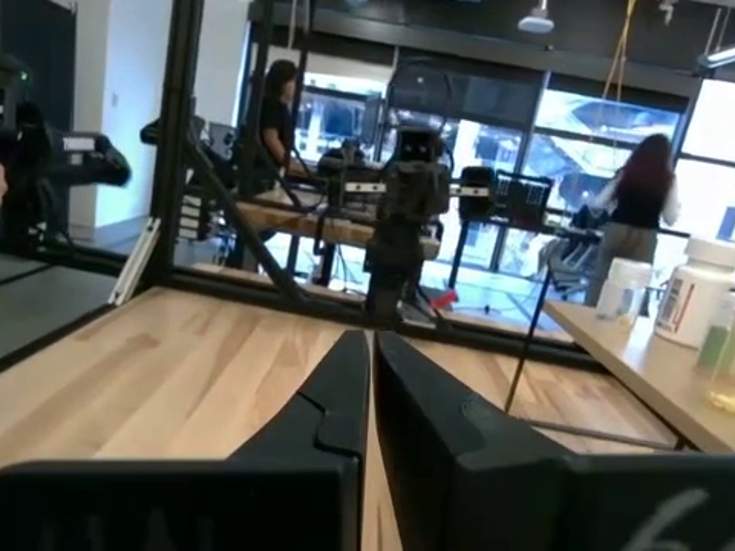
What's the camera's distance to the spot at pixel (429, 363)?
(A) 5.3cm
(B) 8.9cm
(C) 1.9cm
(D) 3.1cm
B
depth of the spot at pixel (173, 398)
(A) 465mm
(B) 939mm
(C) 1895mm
A
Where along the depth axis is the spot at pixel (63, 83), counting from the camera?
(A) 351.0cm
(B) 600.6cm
A
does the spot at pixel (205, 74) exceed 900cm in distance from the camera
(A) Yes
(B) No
B
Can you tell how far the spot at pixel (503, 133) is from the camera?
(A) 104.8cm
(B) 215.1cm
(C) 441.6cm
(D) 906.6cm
C
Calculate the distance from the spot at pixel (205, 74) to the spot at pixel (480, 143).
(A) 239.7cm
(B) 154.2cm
A
